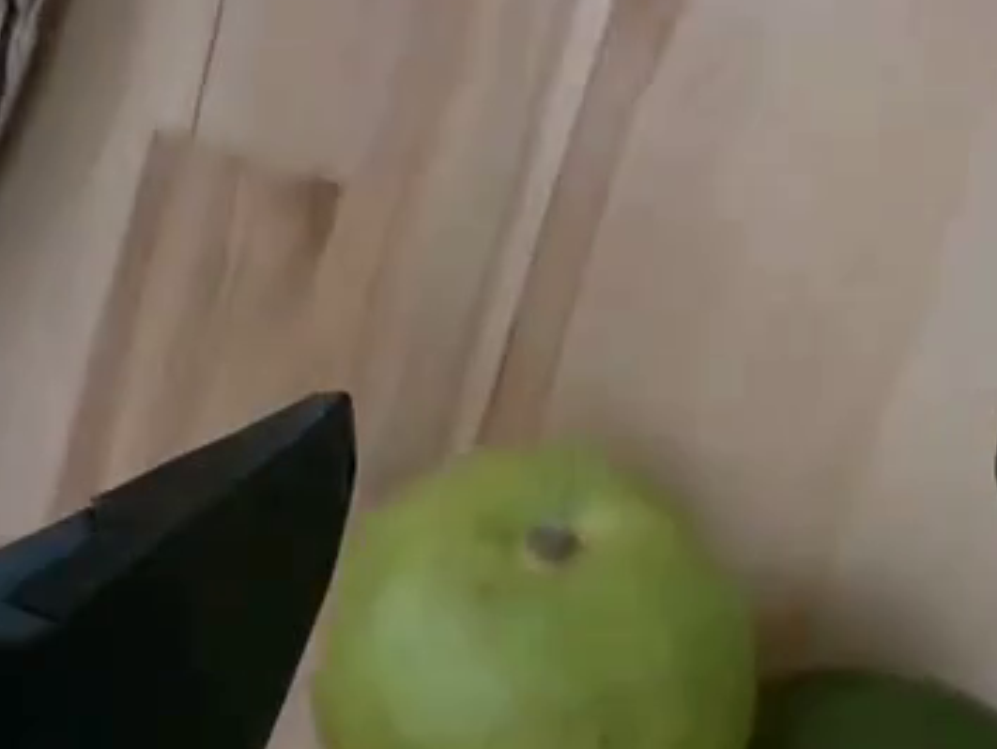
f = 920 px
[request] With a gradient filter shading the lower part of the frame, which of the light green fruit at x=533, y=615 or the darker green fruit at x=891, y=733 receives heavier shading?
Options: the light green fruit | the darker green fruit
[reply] the darker green fruit
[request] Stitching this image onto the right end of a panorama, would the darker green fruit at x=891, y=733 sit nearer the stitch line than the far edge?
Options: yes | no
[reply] no
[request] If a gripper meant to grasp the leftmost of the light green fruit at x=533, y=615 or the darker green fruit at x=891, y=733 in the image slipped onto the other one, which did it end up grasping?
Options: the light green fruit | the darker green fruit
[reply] the darker green fruit
